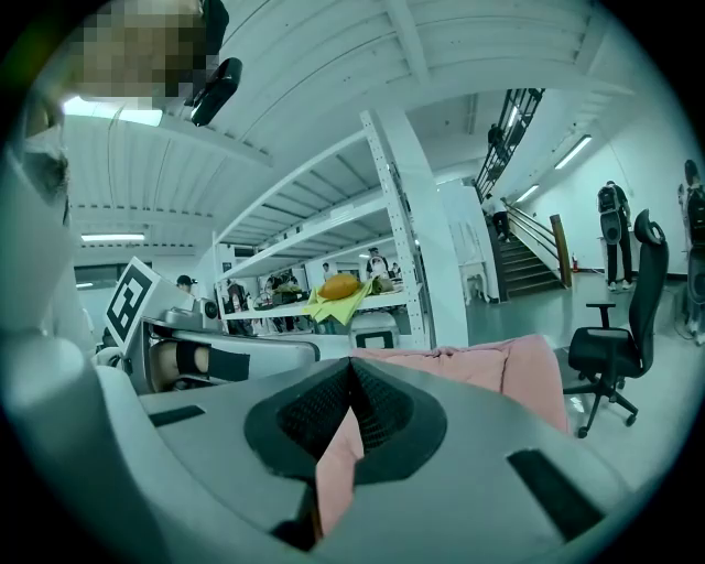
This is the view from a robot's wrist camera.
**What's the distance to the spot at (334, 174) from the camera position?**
Estimated at 40.5 in.

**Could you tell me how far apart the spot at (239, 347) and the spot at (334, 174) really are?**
About 47.4 in, straight-line.

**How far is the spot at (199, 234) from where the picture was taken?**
The spot at (199, 234) sits about 109.1 in away.

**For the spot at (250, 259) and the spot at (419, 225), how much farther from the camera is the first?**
6.6 in farther.

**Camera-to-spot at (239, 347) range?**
3.5 in.

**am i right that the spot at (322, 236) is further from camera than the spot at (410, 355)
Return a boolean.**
true

